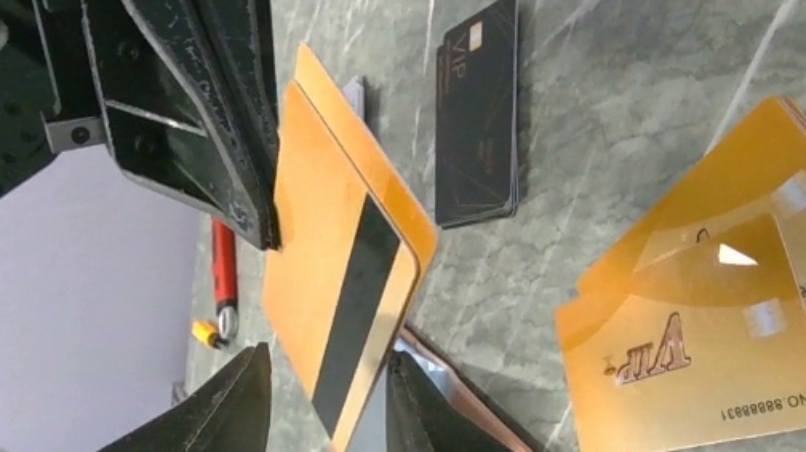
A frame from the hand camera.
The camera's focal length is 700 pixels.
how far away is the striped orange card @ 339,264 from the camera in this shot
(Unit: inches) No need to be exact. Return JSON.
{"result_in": 6}

